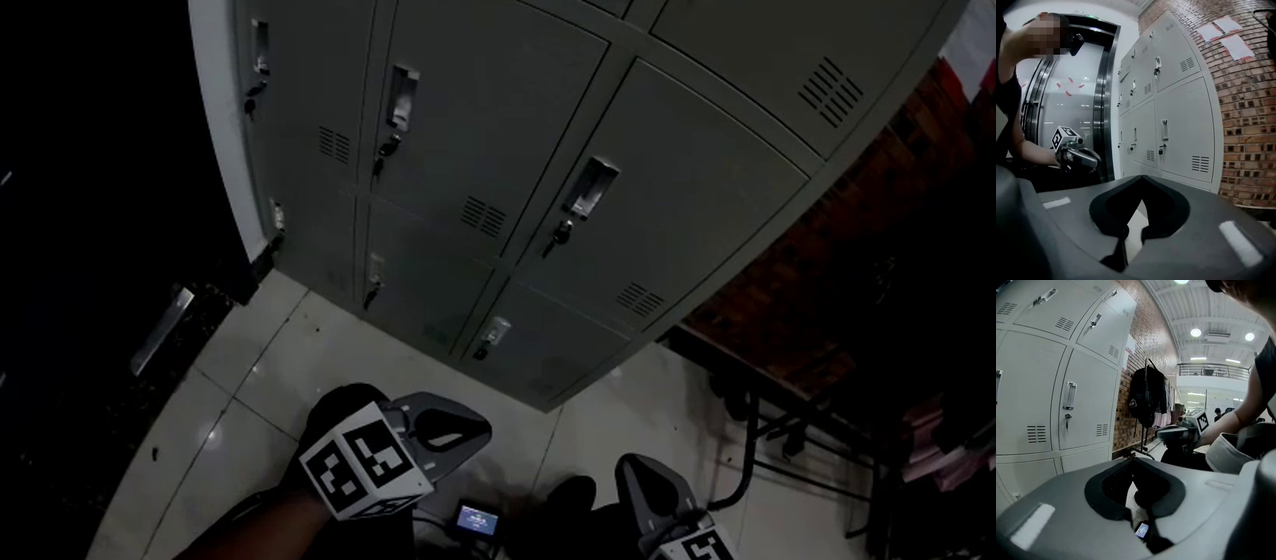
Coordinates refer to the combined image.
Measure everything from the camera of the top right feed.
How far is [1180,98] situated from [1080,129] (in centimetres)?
107.5

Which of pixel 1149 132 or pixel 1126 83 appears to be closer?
pixel 1149 132

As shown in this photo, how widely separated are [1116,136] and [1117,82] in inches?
27.89

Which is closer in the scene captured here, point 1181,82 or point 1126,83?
point 1181,82

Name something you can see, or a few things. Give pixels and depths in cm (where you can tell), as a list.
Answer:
- lockers (1177, 125): 35.7 cm
- red brick wall (1254, 109)
- dark-framed glass door (1101, 97)

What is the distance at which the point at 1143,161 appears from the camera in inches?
23.16

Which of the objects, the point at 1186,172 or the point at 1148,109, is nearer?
the point at 1186,172

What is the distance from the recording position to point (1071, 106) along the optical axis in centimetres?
87.8

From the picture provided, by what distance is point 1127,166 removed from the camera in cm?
80.1

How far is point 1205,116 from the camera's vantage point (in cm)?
24.7

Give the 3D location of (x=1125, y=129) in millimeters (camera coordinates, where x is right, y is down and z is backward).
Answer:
(-100, -104, -804)

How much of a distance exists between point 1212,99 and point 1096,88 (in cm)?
126.7

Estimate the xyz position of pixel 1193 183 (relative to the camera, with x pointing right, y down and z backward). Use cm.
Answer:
(24.7, 19.1, -28.8)

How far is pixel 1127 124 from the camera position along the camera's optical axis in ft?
2.571

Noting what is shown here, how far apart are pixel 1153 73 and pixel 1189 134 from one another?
0.471 metres

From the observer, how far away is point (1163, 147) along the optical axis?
429mm

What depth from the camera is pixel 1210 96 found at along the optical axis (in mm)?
220

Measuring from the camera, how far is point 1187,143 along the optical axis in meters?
0.319
